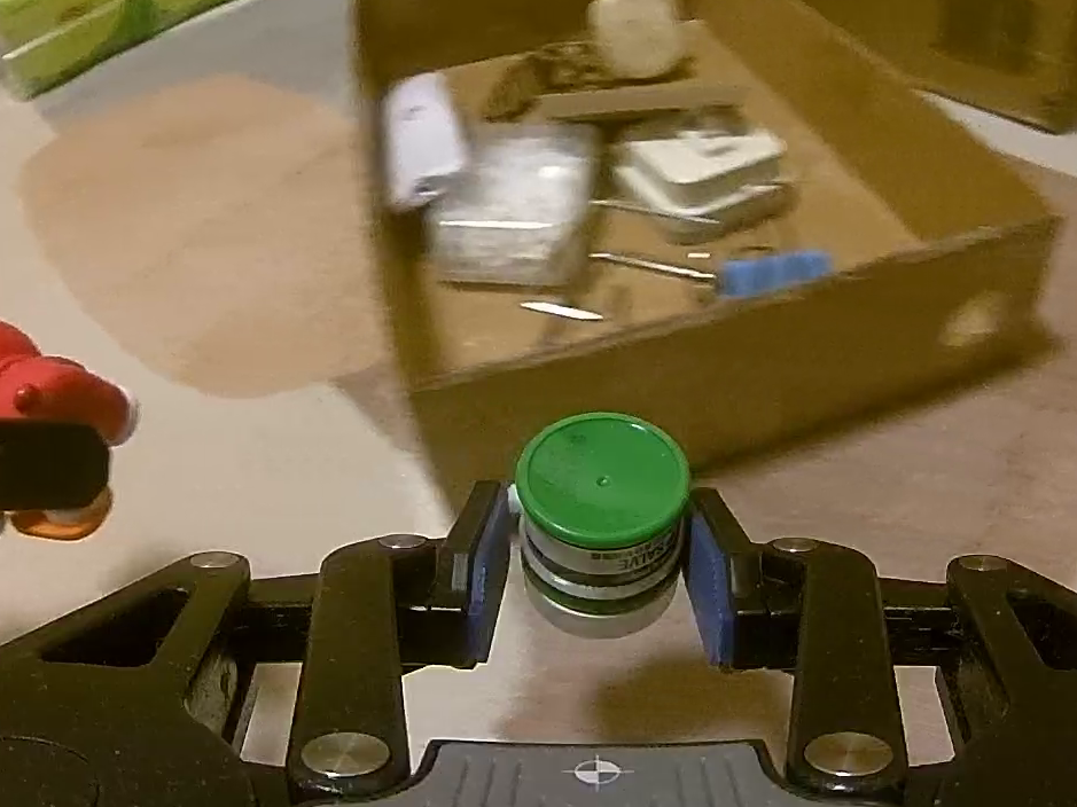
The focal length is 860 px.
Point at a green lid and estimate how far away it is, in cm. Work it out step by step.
Position in the image: (603, 512)
Edge pixels: (515, 481), (689, 481)
Apparent size = 689 - 515 = 174 px
Real size ≈ 2.7 cm
Distance from the camera = focal length * real size / apparent size = 860 * 2.7 / 174 = 13.3 cm
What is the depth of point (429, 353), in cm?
31.5
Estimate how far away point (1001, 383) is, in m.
0.280
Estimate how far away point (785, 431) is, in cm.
26.9
